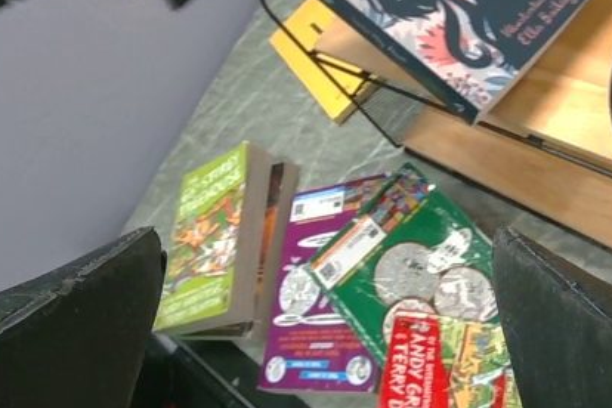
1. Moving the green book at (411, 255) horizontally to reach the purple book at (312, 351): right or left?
left
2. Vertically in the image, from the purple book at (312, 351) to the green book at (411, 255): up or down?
up
